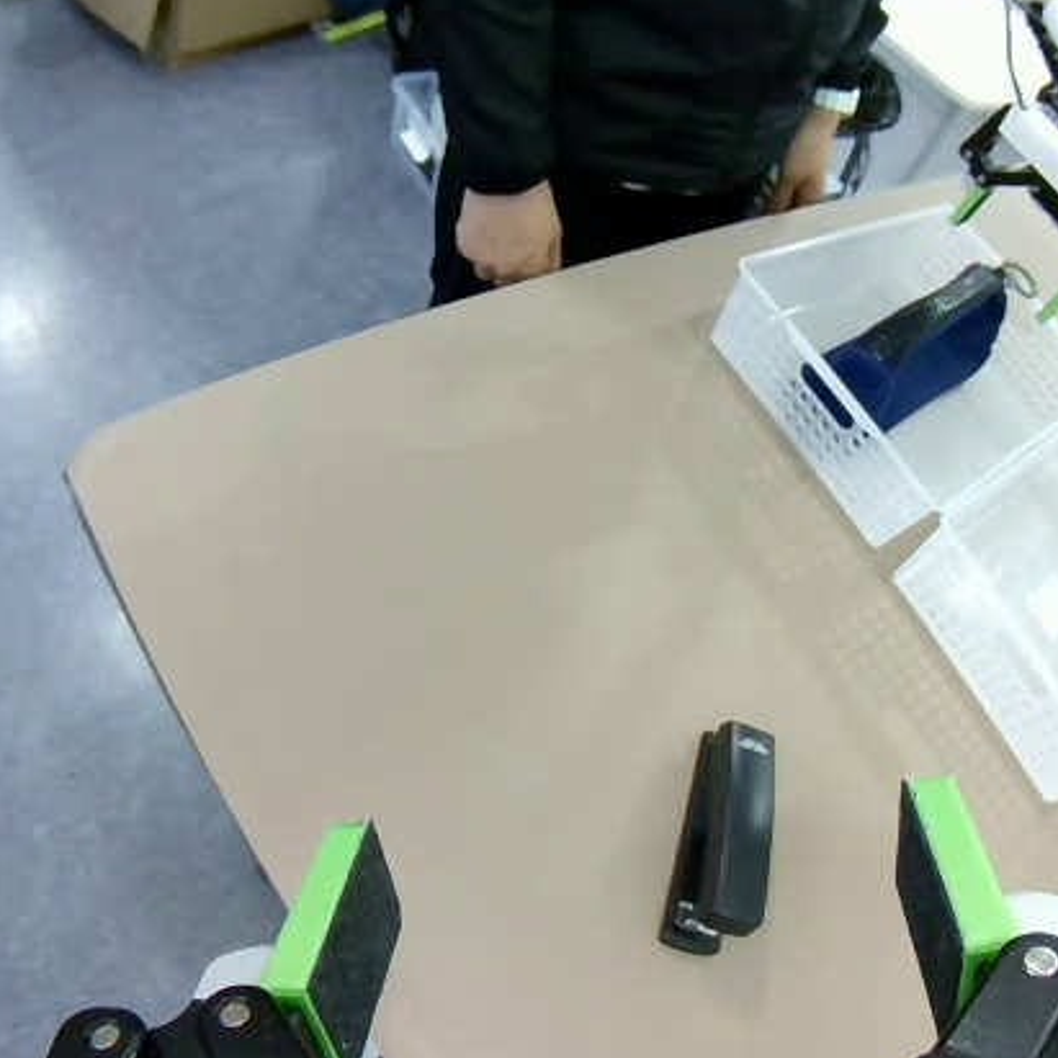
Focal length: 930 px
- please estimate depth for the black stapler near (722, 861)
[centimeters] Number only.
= 42.4
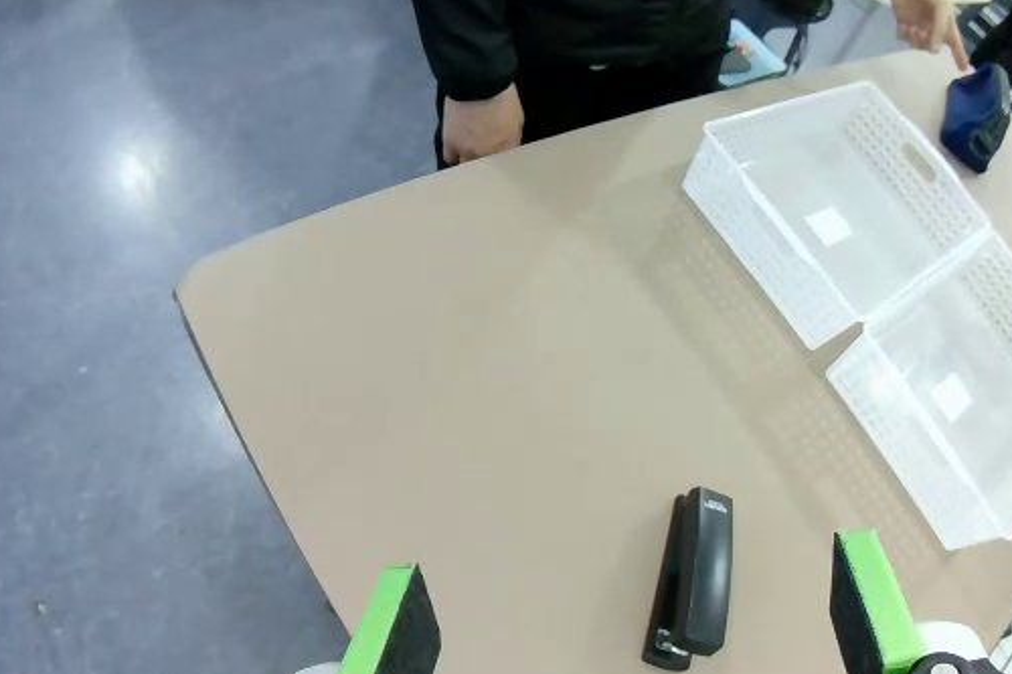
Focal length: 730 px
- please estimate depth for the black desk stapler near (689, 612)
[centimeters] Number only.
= 41.9
